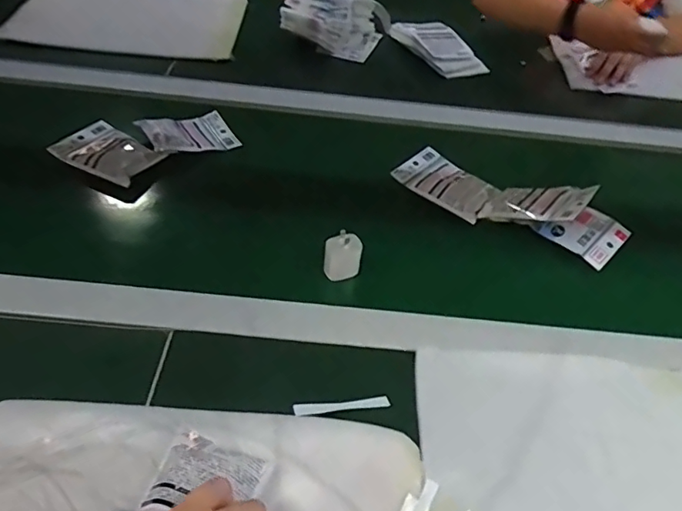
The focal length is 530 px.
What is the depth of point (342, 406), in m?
0.507
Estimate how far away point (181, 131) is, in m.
0.787
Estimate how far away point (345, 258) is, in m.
0.628
